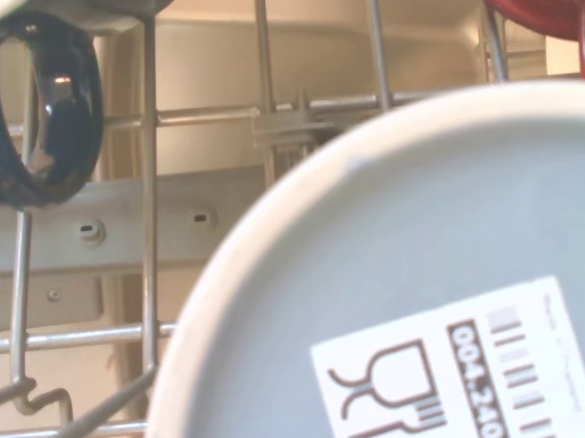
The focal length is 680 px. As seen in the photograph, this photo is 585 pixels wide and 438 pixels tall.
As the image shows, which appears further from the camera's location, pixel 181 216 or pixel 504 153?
pixel 181 216

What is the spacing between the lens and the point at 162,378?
0.205ft

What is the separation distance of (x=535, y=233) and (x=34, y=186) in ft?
0.361

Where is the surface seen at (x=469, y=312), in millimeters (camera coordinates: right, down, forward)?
(17, 9, 66)

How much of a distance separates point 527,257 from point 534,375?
1.1 cm

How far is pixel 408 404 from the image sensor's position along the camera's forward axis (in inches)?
2.58

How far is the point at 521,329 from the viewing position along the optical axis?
0.065 metres

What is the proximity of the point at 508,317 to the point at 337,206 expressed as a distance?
20mm

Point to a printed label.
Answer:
(486, 410)

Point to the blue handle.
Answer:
[24, 115]

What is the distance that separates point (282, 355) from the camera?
65mm

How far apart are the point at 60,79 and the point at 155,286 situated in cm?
5.6

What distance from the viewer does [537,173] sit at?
65mm

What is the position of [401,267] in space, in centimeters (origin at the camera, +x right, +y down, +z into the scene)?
(1.1, 0.5, 6.6)

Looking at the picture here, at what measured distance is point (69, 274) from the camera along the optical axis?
0.721 feet

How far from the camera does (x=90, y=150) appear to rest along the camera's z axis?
17.2 cm

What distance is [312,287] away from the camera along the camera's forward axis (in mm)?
65

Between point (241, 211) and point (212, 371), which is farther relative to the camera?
point (241, 211)
